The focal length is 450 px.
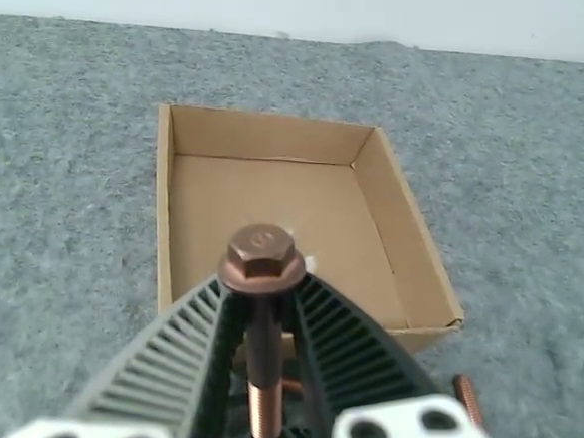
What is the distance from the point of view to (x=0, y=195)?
275mm

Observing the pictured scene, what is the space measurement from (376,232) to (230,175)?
0.385 feet

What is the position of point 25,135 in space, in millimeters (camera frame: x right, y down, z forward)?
(-180, -57, 313)

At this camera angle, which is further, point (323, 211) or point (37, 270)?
point (323, 211)

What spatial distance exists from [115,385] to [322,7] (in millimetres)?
478

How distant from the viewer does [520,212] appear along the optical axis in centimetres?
39.7

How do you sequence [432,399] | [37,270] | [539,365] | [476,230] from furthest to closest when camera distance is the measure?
[476,230]
[539,365]
[37,270]
[432,399]

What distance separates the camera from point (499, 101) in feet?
1.66

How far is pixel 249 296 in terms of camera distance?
0.11 m

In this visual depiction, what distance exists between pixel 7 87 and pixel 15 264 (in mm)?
161

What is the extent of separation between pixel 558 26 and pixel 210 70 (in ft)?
1.51

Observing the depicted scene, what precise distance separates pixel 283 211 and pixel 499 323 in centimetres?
17.0

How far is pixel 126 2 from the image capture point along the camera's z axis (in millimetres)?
434

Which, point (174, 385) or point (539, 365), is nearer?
point (174, 385)

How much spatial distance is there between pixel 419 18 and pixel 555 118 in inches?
7.53

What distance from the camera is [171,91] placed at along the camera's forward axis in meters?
0.39

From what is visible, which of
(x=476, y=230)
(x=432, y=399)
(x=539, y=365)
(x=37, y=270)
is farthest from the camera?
(x=476, y=230)

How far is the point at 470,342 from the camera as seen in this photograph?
0.974 feet

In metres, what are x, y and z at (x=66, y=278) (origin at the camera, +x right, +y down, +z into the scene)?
(-0.123, 0.033, 0.250)

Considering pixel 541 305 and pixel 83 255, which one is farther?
pixel 541 305

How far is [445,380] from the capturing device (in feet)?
0.91

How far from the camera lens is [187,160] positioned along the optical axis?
1.107 ft

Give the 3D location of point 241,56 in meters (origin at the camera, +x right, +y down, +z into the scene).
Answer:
(-0.049, -0.159, 0.449)
